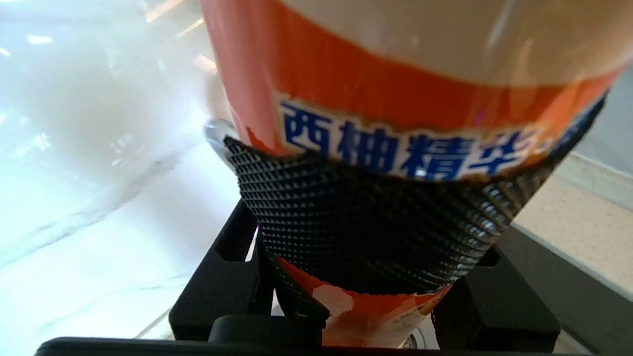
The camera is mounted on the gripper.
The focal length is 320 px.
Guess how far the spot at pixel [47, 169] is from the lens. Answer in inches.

Around 14.2 inches.

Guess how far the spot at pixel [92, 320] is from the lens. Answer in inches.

Around 19.5 inches.

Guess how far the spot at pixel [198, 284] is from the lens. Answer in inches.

Around 3.2 inches.

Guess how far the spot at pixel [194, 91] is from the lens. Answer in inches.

Around 15.8 inches.

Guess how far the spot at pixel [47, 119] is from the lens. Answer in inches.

Around 13.4 inches.

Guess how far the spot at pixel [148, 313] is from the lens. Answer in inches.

Around 21.6 inches.

